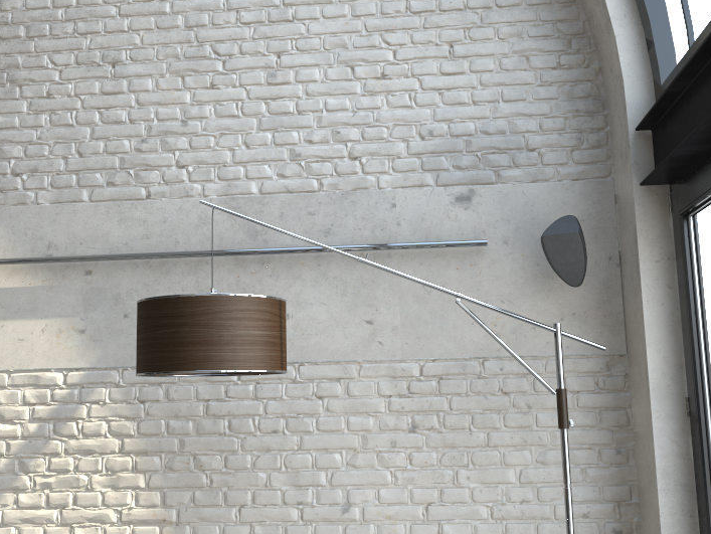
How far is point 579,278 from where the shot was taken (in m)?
3.77

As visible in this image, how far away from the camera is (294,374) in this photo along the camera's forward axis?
158 inches

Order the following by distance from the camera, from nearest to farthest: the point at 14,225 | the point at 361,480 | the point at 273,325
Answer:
the point at 273,325 < the point at 361,480 < the point at 14,225

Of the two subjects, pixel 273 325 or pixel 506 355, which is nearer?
pixel 273 325

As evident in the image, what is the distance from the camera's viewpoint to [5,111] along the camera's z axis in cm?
430

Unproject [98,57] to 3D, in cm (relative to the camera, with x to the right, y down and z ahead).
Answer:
(-126, -102, 430)

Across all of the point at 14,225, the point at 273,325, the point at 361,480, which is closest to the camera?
the point at 273,325

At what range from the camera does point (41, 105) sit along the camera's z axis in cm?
429

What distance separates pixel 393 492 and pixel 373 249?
1.07 meters

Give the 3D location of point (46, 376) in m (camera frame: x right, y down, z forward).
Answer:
(-1.43, 0.51, 4.10)

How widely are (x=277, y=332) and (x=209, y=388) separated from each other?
0.95 metres

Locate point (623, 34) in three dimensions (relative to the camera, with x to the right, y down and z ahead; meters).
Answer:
(1.13, -0.98, 3.76)

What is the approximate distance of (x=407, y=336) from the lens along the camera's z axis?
13.1 feet

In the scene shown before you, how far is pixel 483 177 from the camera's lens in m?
4.06

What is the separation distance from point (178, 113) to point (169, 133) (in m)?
0.11

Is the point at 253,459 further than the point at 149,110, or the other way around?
the point at 149,110

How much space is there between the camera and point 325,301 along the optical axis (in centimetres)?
405

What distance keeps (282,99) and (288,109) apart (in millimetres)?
59

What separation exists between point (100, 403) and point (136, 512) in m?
0.51

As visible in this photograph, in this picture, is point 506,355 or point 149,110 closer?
point 506,355

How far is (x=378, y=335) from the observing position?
4003 mm

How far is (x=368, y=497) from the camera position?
3.91 metres

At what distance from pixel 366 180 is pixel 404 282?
505 mm
